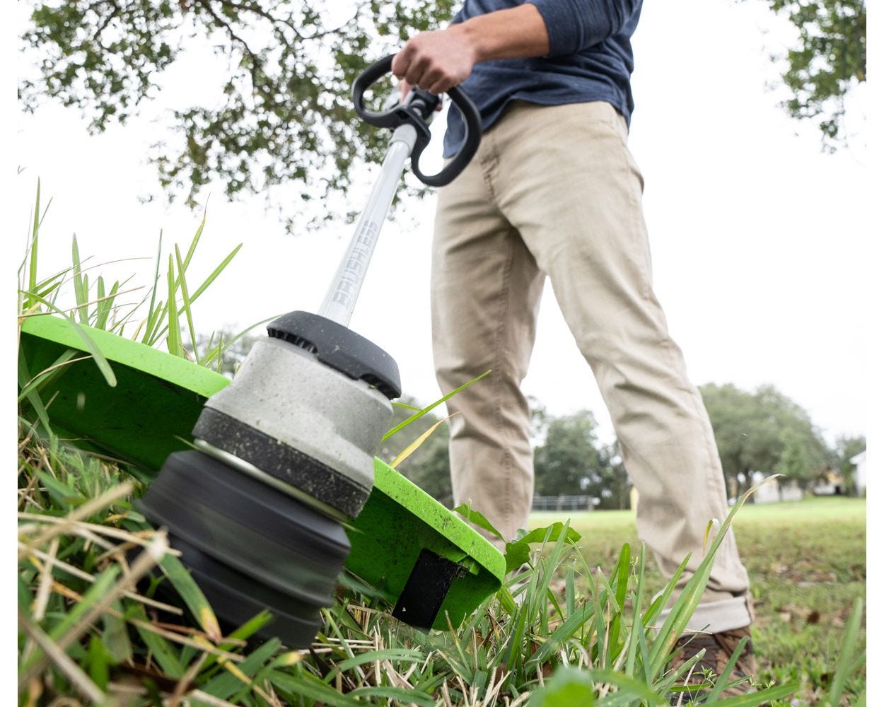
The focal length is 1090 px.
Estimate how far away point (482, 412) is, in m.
2.148
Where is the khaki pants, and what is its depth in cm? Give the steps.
Location: (605, 310)
Opposite edges: (496, 123), (694, 628)
Size in pixels = √((694 - 496)² + (628 - 123)²) = 542 px
Actual size ≈ 95.0 cm
Depth = focal length · actual size / size in pixels = 1090 · 95.0 / 542 = 191.1 cm
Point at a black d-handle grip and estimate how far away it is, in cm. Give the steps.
Location: (402, 117)
Opposite edges: (356, 78), (471, 158)
Size in pixels = √((471 - 356)² + (158 - 78)²) = 140 px
Actual size ≈ 22.2 cm
Depth = focal length · actual size / size in pixels = 1090 · 22.2 / 140 = 172.8 cm
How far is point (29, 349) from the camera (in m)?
1.234
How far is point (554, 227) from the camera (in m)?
1.889
